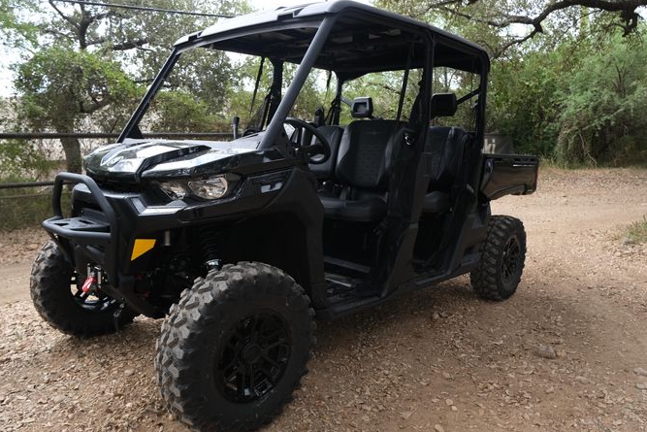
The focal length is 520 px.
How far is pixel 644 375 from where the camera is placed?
11.7 ft

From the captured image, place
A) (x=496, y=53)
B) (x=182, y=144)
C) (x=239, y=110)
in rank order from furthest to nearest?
(x=496, y=53) > (x=239, y=110) > (x=182, y=144)

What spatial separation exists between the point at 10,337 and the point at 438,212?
343cm

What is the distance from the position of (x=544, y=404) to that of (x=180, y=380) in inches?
84.4

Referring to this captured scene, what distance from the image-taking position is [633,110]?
16.1m

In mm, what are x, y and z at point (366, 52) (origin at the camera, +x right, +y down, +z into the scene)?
(350, -1347, 4354)

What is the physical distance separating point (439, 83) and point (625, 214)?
543 cm

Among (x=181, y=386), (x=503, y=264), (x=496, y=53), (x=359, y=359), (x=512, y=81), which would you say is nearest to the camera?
(x=181, y=386)

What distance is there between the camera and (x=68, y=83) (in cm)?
902

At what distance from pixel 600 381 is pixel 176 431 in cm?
268

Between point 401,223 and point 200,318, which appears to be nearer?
point 200,318

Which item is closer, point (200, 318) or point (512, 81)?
point (200, 318)

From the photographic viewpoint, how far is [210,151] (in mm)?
2741

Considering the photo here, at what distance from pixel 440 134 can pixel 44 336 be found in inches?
138

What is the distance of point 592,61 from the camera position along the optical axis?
16.0 metres

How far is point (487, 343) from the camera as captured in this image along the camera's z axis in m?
3.97

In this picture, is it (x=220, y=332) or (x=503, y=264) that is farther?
(x=503, y=264)

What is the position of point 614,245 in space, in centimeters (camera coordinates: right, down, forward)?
(393, 40, 724)

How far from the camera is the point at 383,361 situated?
3556mm

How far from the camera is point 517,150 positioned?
59.7 feet

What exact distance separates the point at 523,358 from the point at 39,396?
317 centimetres

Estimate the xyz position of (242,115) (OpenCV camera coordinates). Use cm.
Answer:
(-86, -106, 545)

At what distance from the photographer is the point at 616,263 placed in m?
6.37
